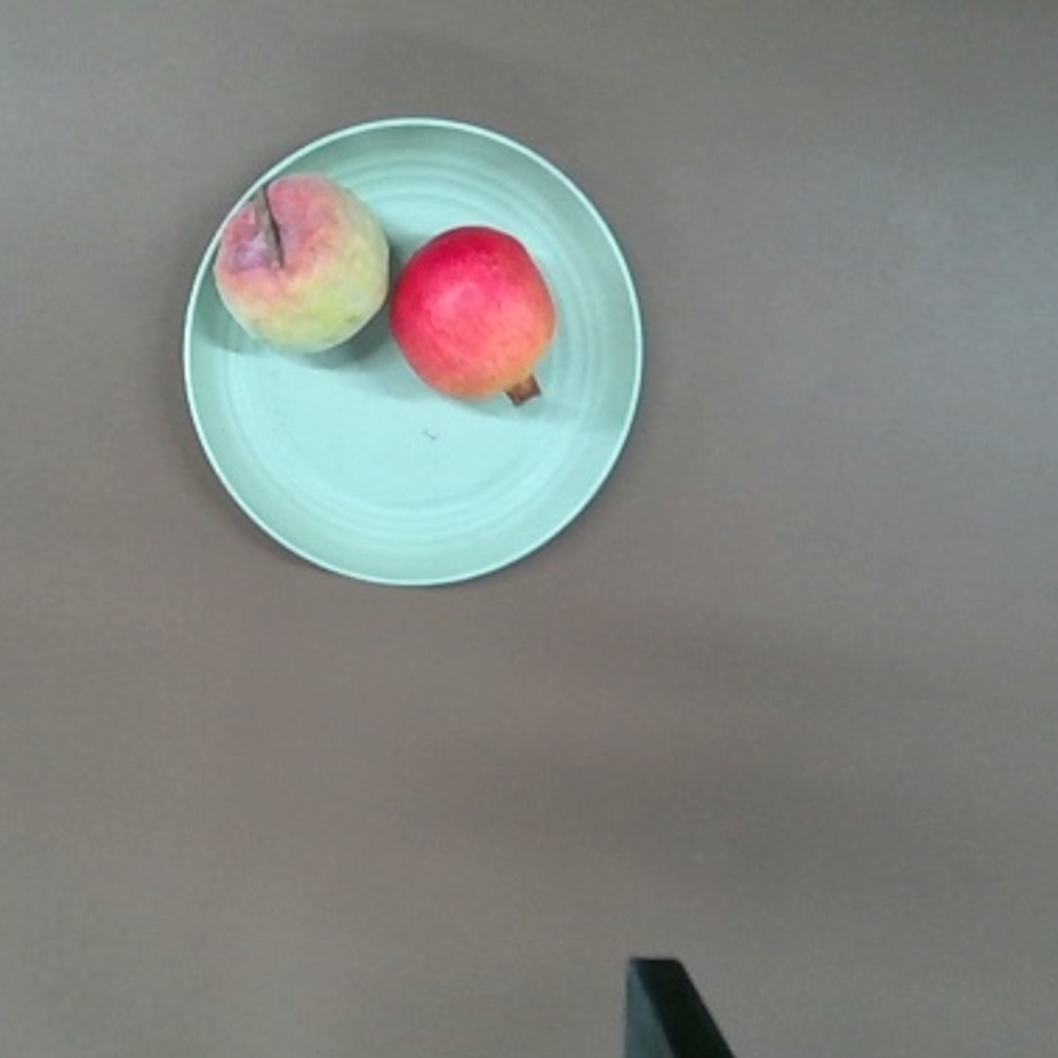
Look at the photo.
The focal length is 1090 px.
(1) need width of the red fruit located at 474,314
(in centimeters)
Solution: 7.3 cm
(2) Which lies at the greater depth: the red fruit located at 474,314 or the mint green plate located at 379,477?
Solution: The mint green plate
